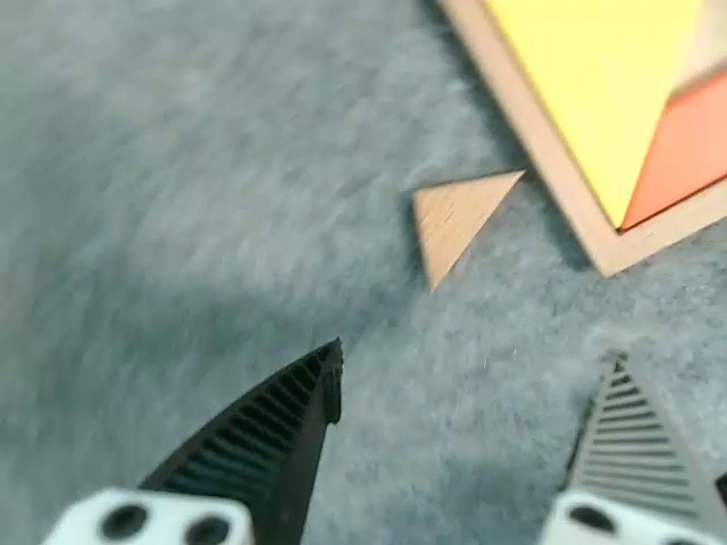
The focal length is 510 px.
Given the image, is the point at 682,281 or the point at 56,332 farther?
the point at 56,332

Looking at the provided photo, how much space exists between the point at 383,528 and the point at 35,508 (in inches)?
7.03

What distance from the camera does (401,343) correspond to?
0.619ft

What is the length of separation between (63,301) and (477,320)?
17.1cm

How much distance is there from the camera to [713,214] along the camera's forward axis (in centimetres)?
14.9

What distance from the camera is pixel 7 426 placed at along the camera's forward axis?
0.804ft

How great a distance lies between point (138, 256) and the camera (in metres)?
0.203

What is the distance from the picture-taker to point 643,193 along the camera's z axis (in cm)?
15.2

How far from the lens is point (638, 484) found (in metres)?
0.078

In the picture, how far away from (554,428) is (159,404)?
0.162 meters

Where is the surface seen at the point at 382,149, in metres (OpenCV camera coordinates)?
(0.006, -0.041, 0.171)

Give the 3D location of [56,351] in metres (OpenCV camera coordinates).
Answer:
(-0.135, 0.035, 0.226)

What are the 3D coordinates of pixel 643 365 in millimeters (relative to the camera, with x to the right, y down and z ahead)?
(94, 31, 173)

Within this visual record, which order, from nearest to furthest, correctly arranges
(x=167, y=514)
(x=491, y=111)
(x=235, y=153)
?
(x=167, y=514), (x=491, y=111), (x=235, y=153)

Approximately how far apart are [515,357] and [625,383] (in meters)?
0.081

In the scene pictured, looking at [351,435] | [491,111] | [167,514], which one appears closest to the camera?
[167,514]

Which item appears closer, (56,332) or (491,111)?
(491,111)

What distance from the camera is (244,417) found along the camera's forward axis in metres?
0.100

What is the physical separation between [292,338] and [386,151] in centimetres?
7.9

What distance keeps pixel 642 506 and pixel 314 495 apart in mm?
168

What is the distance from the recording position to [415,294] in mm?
182

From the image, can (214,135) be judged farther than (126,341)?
No

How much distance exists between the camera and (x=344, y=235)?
0.182m
